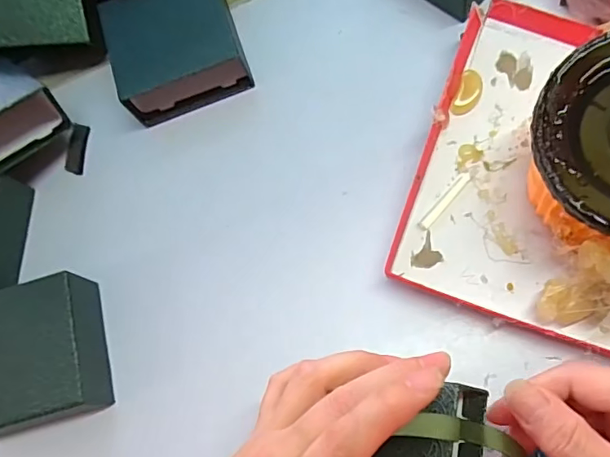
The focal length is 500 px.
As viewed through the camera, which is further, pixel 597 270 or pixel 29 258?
pixel 29 258

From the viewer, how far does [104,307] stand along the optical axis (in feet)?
1.231

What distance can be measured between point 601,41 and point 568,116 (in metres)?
0.044

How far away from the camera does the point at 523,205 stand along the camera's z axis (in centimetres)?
32.1

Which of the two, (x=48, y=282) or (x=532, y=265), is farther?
(x=48, y=282)

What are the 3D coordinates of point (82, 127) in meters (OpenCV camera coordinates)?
(-0.173, -0.077, 0.433)

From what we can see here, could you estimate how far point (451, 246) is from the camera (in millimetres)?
326

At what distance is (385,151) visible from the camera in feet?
1.214

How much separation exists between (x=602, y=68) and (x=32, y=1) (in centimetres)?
39.9

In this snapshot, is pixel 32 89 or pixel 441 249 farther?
pixel 32 89

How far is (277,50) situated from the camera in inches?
16.53

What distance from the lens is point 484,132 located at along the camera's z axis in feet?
1.113

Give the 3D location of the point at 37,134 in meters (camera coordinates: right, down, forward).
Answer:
(-0.196, -0.067, 0.409)

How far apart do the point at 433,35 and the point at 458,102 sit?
0.074 meters

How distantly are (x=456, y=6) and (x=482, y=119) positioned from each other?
9.3 cm

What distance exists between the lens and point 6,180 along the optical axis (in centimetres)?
40.1

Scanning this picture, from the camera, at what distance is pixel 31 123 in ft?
1.331

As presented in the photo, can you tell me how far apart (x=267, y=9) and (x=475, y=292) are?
0.927ft

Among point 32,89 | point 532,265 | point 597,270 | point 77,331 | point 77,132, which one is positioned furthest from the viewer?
point 77,132

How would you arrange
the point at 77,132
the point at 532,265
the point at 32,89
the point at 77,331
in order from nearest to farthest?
the point at 532,265, the point at 77,331, the point at 32,89, the point at 77,132

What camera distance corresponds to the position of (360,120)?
1.262ft

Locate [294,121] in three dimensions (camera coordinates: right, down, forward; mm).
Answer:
(-5, -79, 395)

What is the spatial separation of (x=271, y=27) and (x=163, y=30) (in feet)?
0.269
